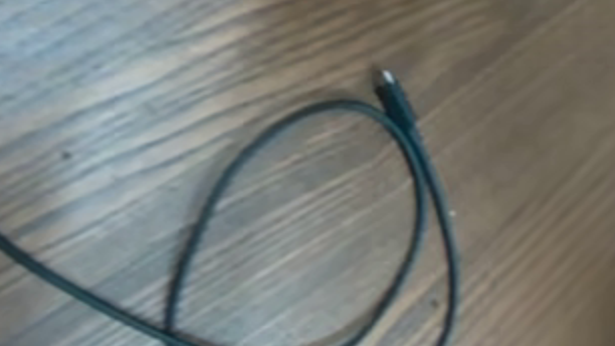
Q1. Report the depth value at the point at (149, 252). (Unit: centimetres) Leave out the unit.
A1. 28.1

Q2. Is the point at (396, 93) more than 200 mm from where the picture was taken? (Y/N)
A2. Y

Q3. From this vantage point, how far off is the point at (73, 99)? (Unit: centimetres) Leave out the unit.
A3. 26.7

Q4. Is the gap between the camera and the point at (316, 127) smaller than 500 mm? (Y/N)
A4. Y

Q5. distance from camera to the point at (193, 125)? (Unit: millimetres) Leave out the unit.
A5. 286

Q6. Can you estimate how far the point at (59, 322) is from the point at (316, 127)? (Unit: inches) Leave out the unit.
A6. 5.4

